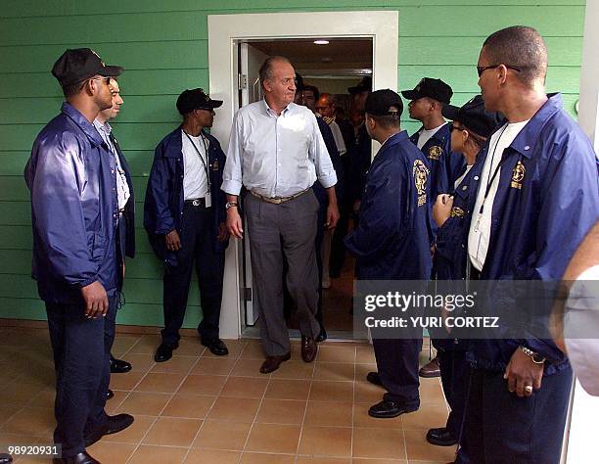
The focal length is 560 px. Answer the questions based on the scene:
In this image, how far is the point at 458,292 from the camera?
1.91 metres

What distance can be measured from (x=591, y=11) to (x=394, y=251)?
1.31m

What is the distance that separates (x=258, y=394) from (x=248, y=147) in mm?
1415

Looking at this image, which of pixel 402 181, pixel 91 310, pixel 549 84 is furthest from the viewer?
pixel 549 84

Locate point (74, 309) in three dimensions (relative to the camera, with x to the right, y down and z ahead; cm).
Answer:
(-91, 31, 226)

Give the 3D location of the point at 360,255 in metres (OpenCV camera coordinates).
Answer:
(0.30, 0.11, 2.73)

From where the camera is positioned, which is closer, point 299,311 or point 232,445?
point 232,445

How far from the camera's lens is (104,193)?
2.32 meters

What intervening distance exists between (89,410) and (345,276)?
135 inches

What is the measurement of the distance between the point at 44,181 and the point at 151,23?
6.08 ft

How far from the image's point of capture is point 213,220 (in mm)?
3578

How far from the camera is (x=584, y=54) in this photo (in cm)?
187

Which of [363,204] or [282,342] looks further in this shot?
[282,342]

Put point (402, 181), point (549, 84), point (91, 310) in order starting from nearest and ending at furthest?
point (91, 310) → point (402, 181) → point (549, 84)

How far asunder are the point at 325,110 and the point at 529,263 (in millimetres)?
3928

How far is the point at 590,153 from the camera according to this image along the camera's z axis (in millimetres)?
1530

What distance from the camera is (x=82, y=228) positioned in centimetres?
214

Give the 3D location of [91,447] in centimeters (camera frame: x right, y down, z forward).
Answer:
(-95, 98, 254)

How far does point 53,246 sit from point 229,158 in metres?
1.46

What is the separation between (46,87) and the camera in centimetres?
375

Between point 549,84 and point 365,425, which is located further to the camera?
point 549,84

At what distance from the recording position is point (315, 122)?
344 centimetres

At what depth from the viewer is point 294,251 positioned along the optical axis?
11.1 ft
